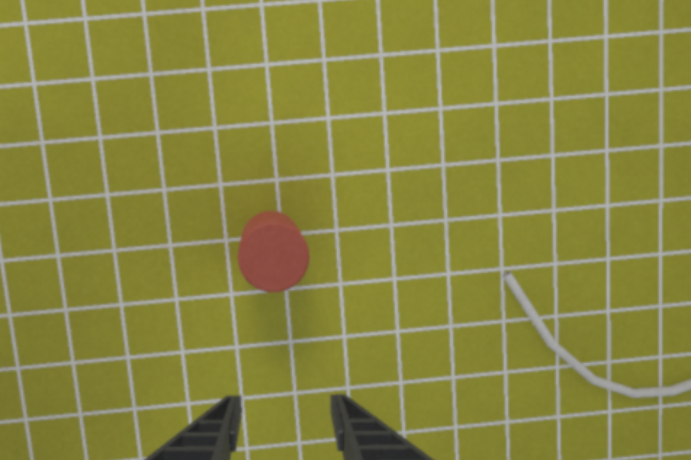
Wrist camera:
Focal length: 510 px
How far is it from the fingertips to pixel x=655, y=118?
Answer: 295 millimetres
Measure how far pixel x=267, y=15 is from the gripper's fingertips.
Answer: 221 millimetres
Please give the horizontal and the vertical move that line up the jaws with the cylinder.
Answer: left 6 millimetres / up 25 millimetres
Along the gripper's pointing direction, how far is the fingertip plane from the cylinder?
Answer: 104 millimetres
